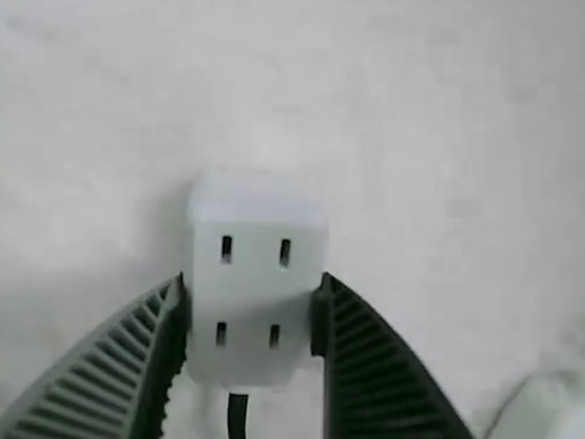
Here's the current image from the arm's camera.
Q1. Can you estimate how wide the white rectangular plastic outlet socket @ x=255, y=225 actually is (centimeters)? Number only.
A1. 2.9

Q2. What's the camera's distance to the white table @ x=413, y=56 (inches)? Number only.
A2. 4.4

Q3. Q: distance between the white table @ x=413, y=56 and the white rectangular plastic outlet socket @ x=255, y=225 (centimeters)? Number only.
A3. 4.7

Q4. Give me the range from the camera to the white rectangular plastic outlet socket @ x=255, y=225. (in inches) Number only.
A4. 4.4

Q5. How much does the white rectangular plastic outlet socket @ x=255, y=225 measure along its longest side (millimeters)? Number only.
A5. 49

